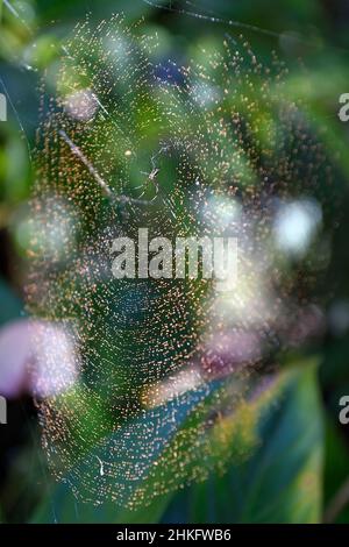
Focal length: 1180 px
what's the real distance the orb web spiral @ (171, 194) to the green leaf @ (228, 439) About 17.2 cm
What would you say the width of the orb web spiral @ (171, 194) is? About 14.6 cm
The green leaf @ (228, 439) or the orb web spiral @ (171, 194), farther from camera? The green leaf
